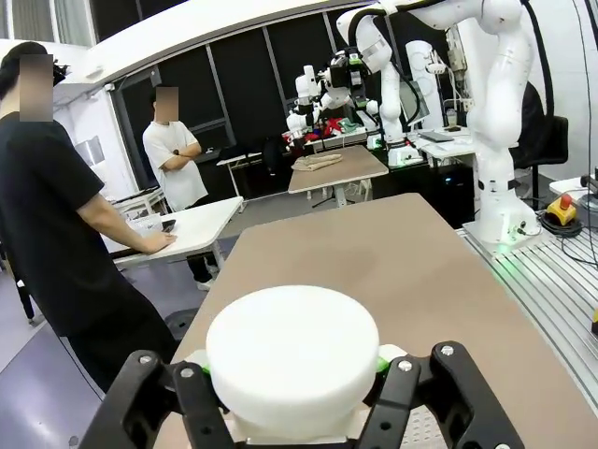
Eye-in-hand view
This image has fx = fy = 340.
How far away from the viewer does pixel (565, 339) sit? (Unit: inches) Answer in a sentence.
Measured from the camera, pixel (565, 339) is 19.5 inches away.
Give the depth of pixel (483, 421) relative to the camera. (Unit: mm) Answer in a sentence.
From the lens, pixel (483, 421) is about 70 millimetres away.
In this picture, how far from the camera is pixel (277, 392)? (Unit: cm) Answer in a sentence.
The camera is separated from pixel (277, 392) by 8.1 centimetres.
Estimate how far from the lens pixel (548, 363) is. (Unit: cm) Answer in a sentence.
Seen from the camera, pixel (548, 363) lies at a depth of 33.0 centimetres.
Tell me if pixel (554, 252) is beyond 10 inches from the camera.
Yes.
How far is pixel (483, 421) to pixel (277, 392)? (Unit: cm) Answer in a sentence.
Pixel (277, 392) lies at a distance from pixel (483, 421) of about 5.6 centimetres.
